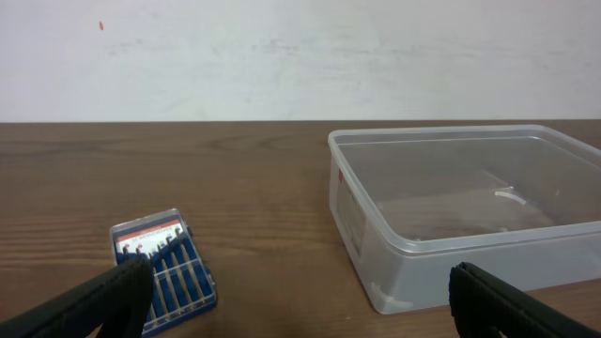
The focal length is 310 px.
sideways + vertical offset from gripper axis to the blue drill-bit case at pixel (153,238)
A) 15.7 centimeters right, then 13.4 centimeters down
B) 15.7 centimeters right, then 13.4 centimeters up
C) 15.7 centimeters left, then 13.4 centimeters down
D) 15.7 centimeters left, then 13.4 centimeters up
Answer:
C) 15.7 centimeters left, then 13.4 centimeters down
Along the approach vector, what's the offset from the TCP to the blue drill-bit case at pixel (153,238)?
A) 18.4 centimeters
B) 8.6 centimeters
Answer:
A) 18.4 centimeters
